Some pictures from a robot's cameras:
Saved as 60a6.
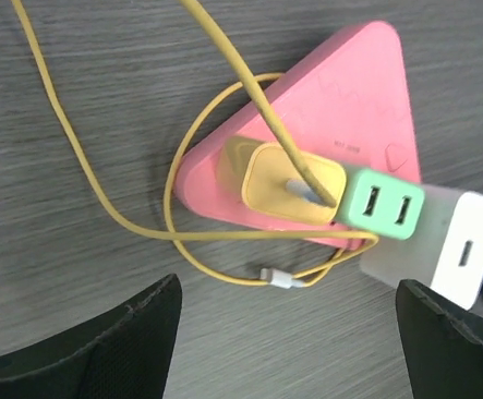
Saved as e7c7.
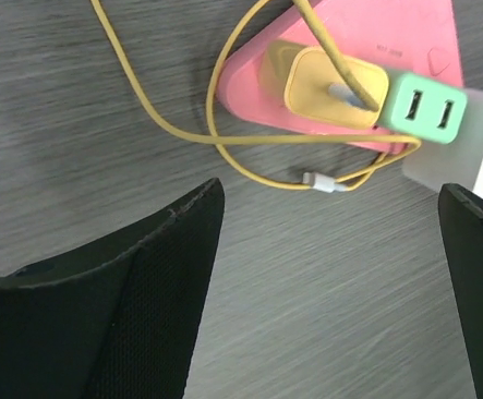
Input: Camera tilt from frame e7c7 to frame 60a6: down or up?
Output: up
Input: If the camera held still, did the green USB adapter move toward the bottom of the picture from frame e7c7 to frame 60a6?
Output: yes
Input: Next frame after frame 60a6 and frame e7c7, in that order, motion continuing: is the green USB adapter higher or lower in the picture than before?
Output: higher
